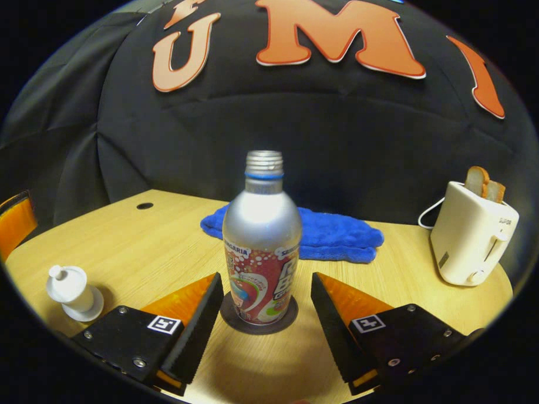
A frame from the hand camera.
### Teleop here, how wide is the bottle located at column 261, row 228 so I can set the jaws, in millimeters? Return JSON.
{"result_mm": 51}

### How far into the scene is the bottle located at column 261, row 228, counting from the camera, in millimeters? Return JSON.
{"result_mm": 110}

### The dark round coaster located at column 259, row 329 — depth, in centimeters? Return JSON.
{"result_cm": 15.7}

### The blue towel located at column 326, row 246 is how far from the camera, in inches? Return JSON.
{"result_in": 11.8}

